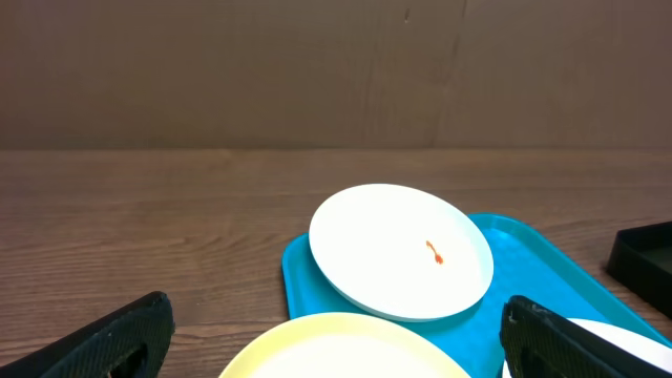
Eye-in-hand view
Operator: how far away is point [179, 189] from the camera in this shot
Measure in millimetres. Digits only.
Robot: 465
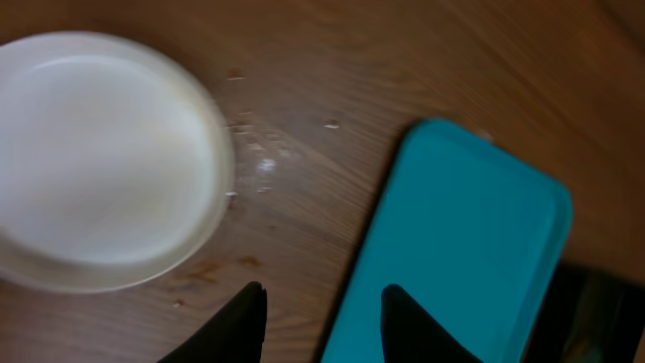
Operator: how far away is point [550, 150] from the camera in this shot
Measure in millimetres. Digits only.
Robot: 451
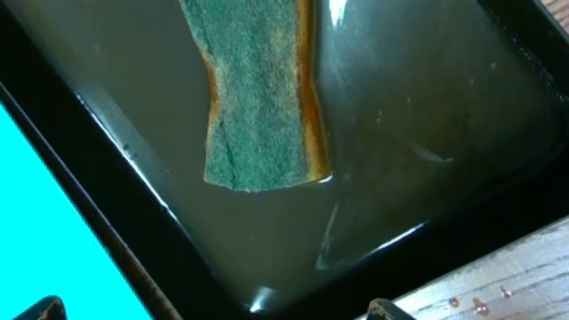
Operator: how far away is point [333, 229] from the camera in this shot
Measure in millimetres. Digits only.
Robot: 231
